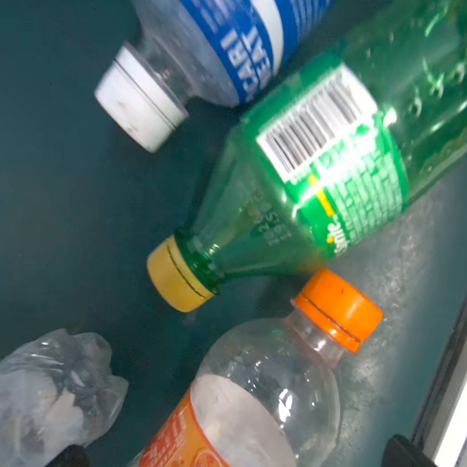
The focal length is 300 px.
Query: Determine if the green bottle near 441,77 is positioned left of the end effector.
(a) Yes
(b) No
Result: b
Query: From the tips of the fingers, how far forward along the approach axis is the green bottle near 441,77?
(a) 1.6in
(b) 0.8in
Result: a
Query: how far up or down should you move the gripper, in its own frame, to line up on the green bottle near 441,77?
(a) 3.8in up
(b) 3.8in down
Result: a
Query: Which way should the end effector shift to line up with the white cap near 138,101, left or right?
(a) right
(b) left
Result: b
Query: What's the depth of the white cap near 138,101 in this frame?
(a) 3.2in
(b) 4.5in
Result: b
